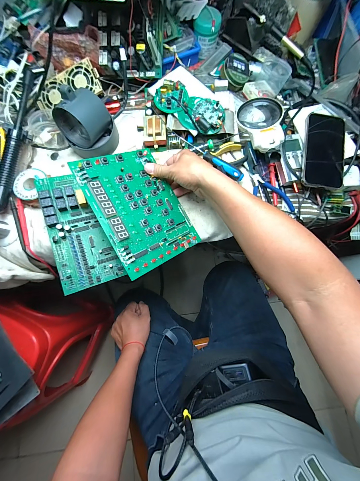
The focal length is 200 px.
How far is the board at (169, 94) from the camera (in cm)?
42.2
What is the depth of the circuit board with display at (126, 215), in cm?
35.9
